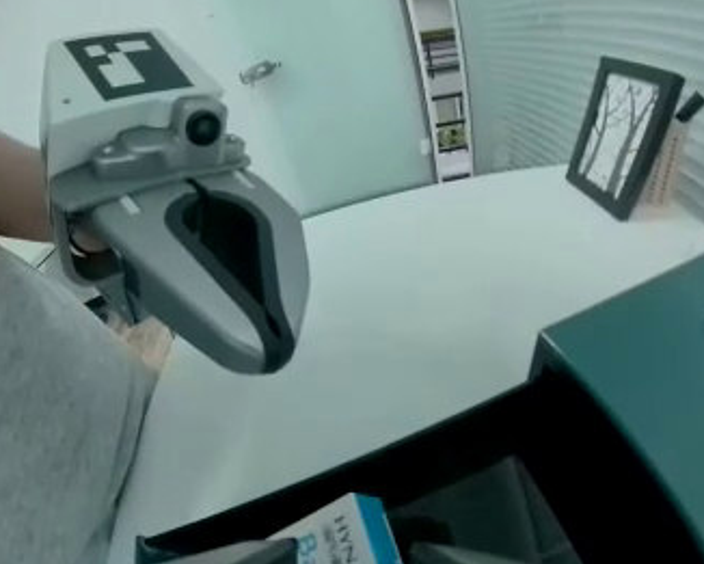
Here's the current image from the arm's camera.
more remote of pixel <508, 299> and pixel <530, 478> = pixel <508, 299>
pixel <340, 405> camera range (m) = 0.212
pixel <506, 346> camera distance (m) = 0.212
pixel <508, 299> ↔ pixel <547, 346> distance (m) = 0.128
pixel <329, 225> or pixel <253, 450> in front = pixel <253, 450>
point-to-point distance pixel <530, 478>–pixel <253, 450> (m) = 0.183
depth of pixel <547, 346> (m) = 0.127
